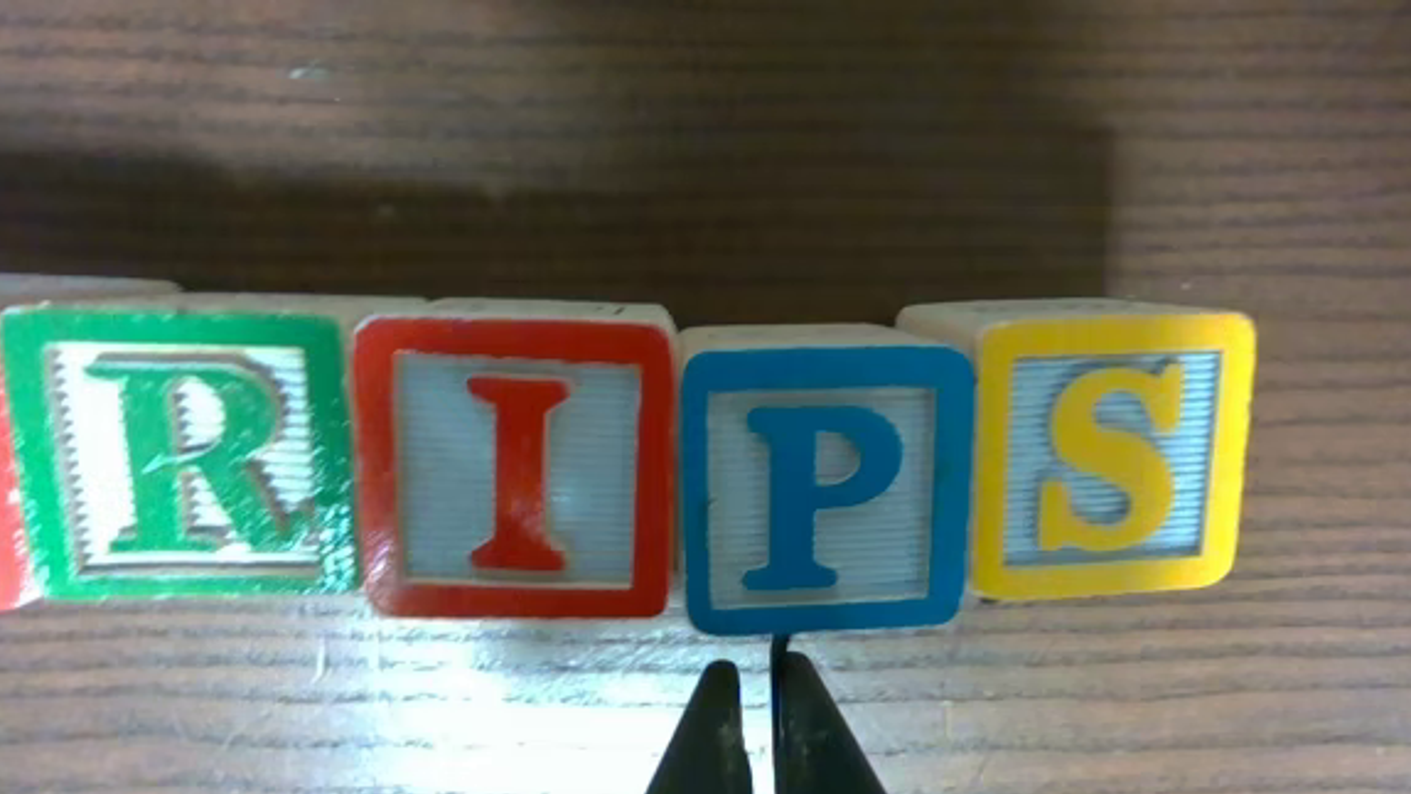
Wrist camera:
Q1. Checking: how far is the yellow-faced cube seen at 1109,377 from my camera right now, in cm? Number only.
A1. 8.1

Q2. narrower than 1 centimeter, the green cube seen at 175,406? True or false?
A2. False.

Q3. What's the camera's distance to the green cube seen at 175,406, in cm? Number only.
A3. 7.3

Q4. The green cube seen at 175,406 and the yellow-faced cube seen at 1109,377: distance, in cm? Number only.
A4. 9.0

